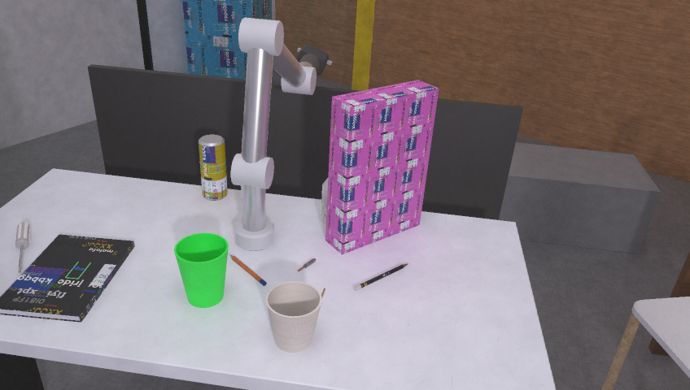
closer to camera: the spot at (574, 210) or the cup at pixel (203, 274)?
the cup at pixel (203, 274)
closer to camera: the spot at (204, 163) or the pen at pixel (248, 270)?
the pen at pixel (248, 270)
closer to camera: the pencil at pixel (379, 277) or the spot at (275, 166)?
the pencil at pixel (379, 277)
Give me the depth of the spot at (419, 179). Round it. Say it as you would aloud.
one hundred eleven centimetres
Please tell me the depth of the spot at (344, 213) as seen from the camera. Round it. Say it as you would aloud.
one hundred two centimetres
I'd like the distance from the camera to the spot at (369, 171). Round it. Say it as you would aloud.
one hundred one centimetres
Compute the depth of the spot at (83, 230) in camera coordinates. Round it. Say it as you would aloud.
one hundred nine centimetres
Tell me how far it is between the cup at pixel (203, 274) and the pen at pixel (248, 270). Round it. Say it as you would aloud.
thirteen centimetres
